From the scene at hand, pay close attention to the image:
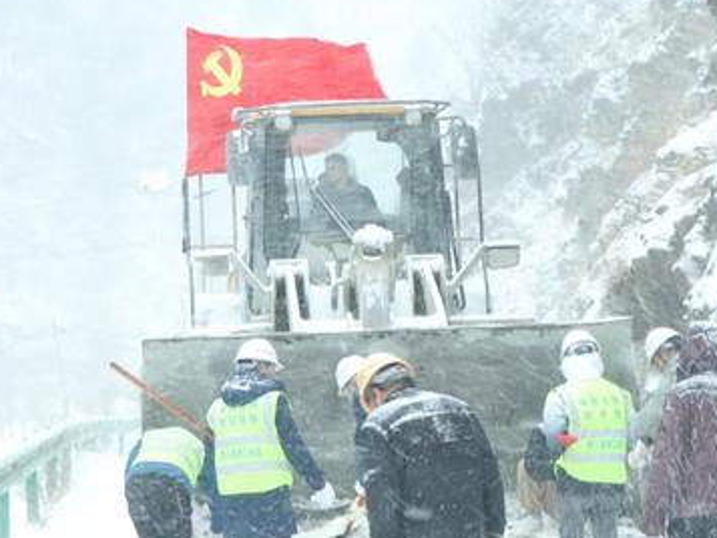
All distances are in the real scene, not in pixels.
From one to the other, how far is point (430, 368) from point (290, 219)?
275 cm

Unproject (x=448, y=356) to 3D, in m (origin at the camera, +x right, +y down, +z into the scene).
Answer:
(0.65, 0.63, 12.22)

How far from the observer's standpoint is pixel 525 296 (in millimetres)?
43405

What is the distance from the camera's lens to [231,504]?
34.0 feet

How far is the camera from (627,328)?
483 inches

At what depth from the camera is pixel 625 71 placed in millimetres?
42907

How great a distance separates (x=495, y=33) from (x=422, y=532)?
59.9 metres

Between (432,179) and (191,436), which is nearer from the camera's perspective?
(191,436)

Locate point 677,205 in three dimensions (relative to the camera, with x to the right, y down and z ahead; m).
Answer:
(3.61, -0.72, 19.23)

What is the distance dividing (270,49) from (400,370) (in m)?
11.4

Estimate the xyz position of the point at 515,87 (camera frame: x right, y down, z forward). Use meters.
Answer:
(5.30, -6.15, 57.45)

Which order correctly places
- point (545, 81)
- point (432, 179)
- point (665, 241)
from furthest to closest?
point (545, 81), point (665, 241), point (432, 179)

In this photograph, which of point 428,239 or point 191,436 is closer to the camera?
point 191,436

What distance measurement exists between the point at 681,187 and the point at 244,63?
5357 mm

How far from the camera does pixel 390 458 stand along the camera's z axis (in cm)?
707

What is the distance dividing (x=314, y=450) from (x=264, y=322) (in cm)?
248

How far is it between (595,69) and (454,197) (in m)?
37.2

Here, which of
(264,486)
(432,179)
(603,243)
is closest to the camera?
(264,486)

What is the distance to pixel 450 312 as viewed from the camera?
14447 mm

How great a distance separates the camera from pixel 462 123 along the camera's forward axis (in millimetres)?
13951

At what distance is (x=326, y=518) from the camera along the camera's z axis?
483 inches

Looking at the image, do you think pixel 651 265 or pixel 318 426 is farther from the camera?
pixel 651 265

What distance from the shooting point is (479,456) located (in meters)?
7.14
